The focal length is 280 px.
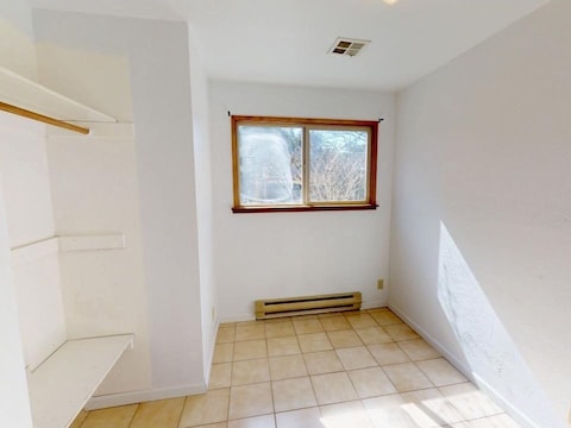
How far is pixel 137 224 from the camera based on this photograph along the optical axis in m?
1.71

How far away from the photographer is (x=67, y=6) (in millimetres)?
1539

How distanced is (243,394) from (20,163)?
177cm

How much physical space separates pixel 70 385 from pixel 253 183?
1.86 m

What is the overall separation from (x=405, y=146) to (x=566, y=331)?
182 cm

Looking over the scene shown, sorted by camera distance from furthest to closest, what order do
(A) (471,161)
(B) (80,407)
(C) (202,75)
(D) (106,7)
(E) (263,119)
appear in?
1. (E) (263,119)
2. (C) (202,75)
3. (A) (471,161)
4. (D) (106,7)
5. (B) (80,407)

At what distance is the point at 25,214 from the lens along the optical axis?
4.84 ft

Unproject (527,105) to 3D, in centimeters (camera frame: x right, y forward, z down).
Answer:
(129, 142, -58)

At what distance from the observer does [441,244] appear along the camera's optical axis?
211 cm

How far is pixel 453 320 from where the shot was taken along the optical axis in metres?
2.00

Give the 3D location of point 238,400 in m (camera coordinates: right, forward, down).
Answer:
(-0.28, 1.80, 1.16)

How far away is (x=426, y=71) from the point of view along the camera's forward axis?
2203 mm

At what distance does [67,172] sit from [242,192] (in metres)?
1.33

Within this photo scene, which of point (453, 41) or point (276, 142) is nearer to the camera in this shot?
point (453, 41)

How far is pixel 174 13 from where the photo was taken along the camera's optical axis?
156 centimetres

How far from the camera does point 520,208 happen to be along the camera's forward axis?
147 centimetres

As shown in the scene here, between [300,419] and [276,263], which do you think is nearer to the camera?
[300,419]

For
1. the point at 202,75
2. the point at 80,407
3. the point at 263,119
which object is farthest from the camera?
the point at 263,119

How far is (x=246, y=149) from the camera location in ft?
8.79

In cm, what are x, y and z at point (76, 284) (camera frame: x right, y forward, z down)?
(-118, 171, 40)

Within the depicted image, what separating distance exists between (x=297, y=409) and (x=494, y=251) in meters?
1.52

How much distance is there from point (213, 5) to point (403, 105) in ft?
6.17

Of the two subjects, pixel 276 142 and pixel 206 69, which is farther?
pixel 276 142
